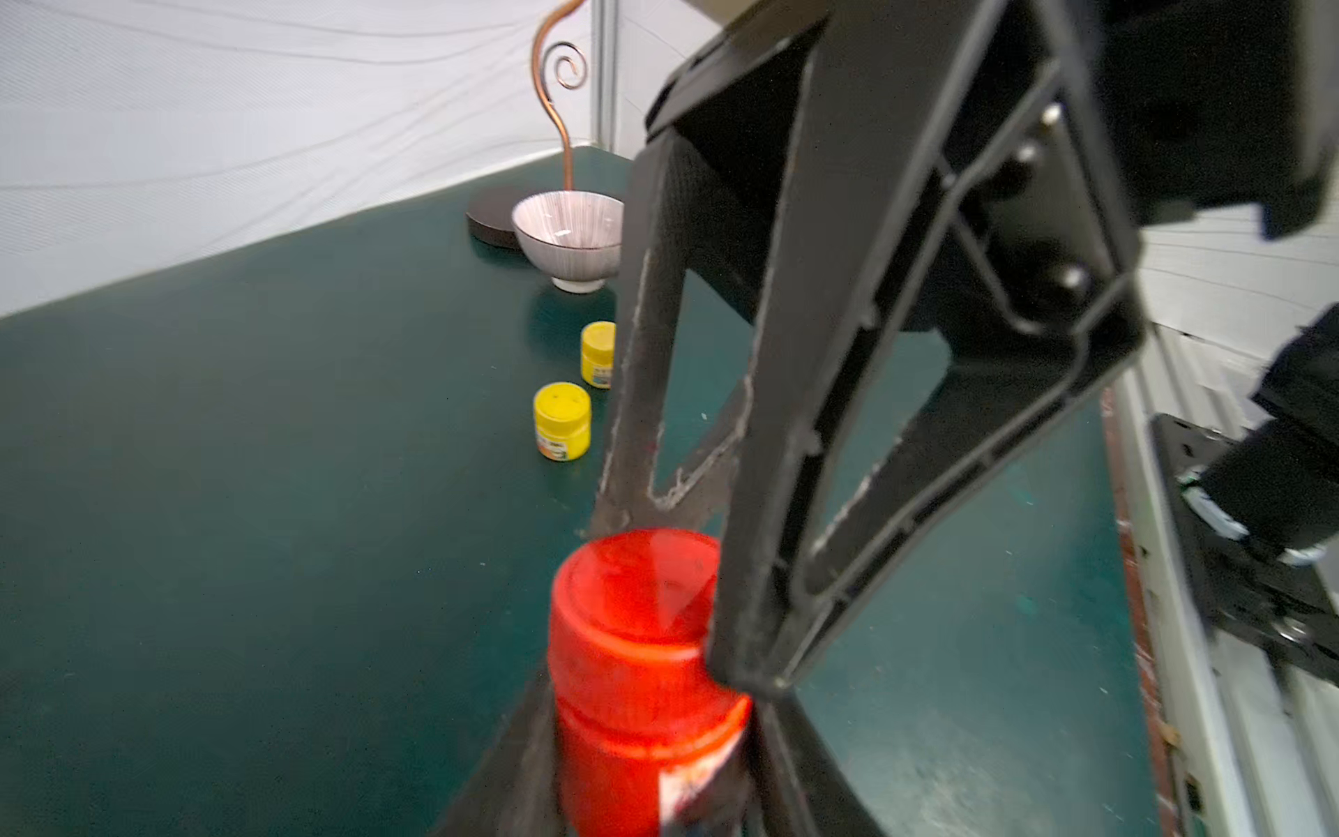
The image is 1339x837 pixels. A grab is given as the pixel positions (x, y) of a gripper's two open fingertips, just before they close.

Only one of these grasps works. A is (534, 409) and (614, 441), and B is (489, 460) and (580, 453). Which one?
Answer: A

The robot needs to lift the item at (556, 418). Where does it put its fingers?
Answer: [[520, 439], [607, 434]]

